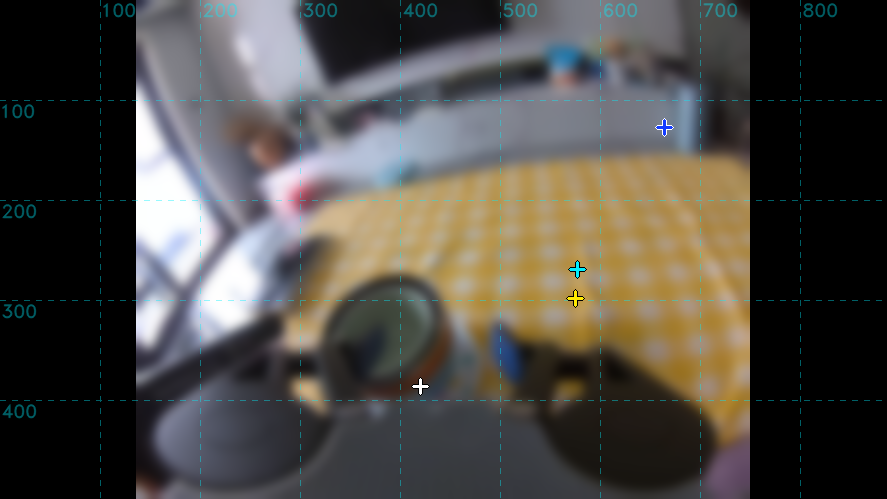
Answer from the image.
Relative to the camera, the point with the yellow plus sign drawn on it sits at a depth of 331 millimetres.
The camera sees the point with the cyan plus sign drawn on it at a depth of 361 millimetres.
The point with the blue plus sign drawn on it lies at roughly 1142 millimetres from the camera.
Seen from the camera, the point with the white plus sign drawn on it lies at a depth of 236 millimetres.
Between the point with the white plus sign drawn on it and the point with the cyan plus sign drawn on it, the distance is 260 millimetres.
